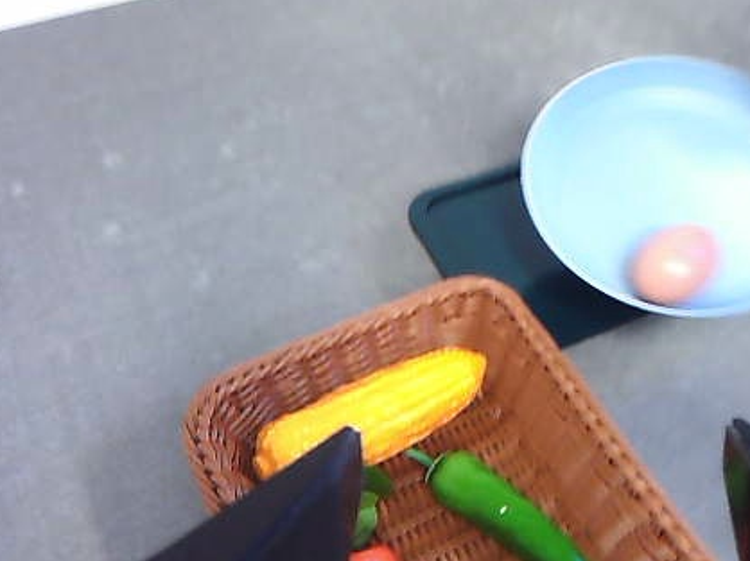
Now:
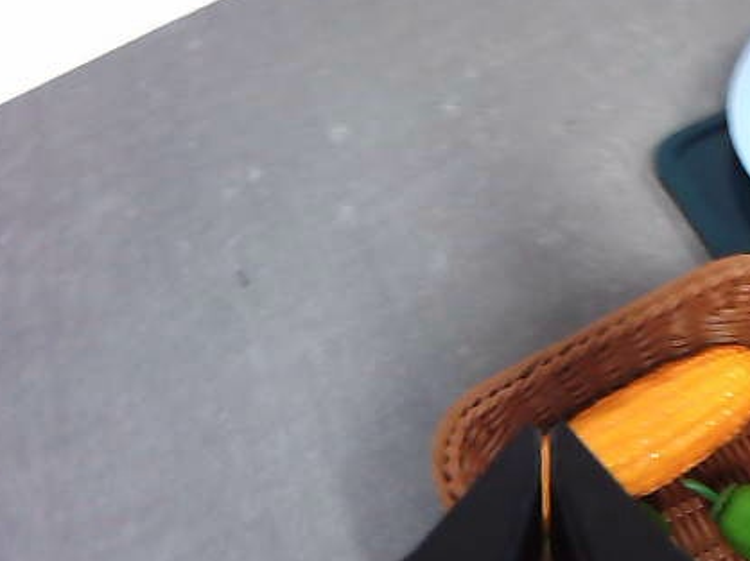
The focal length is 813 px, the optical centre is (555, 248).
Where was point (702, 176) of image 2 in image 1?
[447, 227]
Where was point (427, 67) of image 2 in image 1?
[209, 115]
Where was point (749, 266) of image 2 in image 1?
[473, 284]
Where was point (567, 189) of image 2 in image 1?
[331, 228]
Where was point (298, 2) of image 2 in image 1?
[83, 44]
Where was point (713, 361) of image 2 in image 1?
[440, 356]
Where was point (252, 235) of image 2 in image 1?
[8, 244]
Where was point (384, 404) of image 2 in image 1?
[133, 399]
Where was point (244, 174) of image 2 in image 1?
[6, 189]
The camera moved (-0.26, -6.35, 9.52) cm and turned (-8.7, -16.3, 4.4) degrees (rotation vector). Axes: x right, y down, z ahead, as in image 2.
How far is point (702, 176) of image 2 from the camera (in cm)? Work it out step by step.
Match in image 1: (447, 227)
Lens distortion: small
With the camera's turn undone = (447, 227) rotated by (8.7, 16.3, -4.4) degrees = (674, 101)
Shift in y = 101 - 176 = -75 px
Pixels from centre = 101 - 248 = -147 px
Depth = (focal length * move down - pixels from centre * move ahead) / shift = (813 * (-6.35) - (-147) * 9.52) / (-75) = (-5162.55 - (-1399.44)) / (-75) = -3763.11 / (-75) = 50.2 cm
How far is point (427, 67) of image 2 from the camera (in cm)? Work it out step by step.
Match in image 1: (209, 115)
Lens distortion: small
With the camera's turn undone = (209, 115) rotated by (8.7, 16.3, -4.4) degrees = (439, 17)
Shift in y = 17 - 67 = -50 px
Pixels from centre = 17 - 248 = -231 px
Depth = (focal length * move down - pixels from centre * move ahead) / shift = (813 * (-6.35) - (-231) * 9.52) / (-50) = (-5162.55 - (-2199.12)) / (-50) = -2963.43 / (-50) = 59.3 cm
